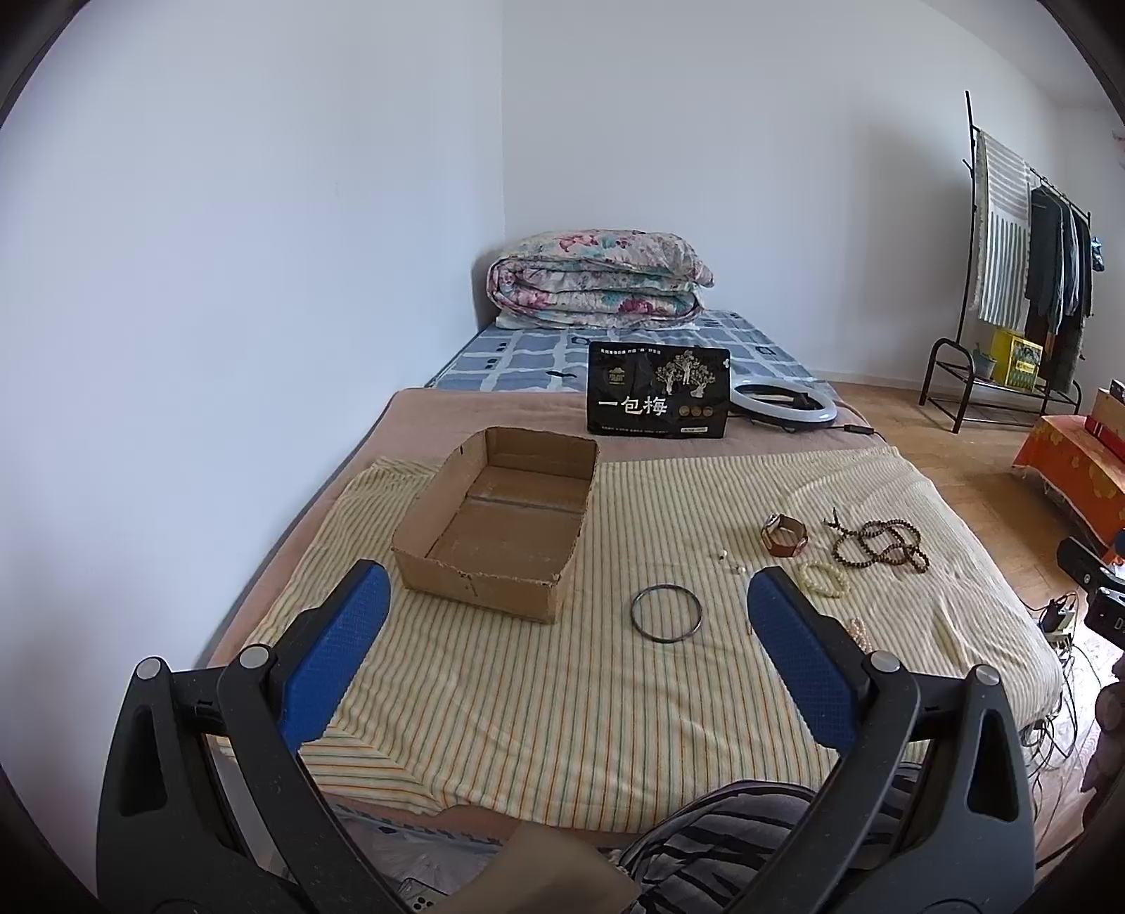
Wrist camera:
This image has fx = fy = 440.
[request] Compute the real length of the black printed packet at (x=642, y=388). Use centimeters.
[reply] around 23.5 cm
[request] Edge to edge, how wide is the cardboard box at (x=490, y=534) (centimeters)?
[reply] around 18.8 cm
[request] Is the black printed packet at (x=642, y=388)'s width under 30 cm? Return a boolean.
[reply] true
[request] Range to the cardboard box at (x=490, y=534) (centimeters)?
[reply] around 48.6 cm
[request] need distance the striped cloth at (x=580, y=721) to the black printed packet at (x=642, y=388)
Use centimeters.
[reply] around 51.2 cm
